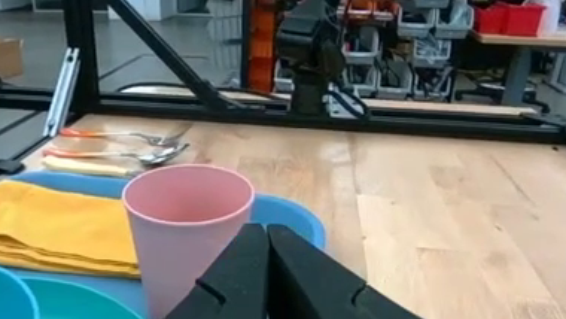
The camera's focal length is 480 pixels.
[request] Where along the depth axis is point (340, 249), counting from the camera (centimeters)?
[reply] 45.0 cm
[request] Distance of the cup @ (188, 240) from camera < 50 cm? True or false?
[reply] true
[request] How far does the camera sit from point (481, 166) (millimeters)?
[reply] 649 mm
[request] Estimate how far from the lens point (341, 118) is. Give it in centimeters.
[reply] 74.9 cm
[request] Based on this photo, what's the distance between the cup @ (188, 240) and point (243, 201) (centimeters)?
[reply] 5.0 cm
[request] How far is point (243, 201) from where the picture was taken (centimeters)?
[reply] 30.5 cm
